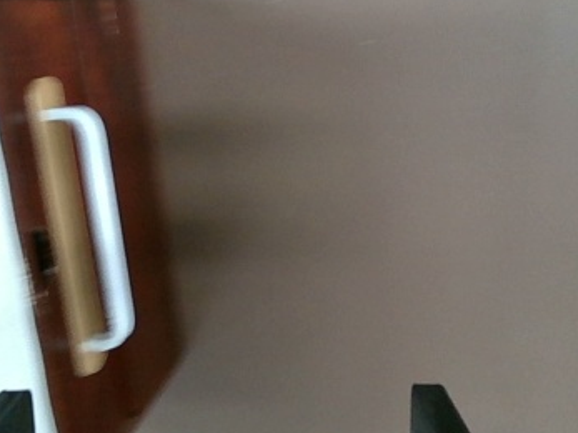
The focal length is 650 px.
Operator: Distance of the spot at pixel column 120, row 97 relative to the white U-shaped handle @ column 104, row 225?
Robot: In the real scene, the white U-shaped handle @ column 104, row 225 and the spot at pixel column 120, row 97 are separated by 12cm, point to point.
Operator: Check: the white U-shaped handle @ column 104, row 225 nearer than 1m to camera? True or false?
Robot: True
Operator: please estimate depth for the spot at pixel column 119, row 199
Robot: The camera is separated from the spot at pixel column 119, row 199 by 50cm.
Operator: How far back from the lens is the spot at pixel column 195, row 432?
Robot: The spot at pixel column 195, row 432 lies at roughly 65cm from the camera.
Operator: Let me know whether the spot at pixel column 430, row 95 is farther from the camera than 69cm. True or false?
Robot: False
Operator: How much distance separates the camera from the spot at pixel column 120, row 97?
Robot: The estimated depth of the spot at pixel column 120, row 97 from the camera is 51cm.
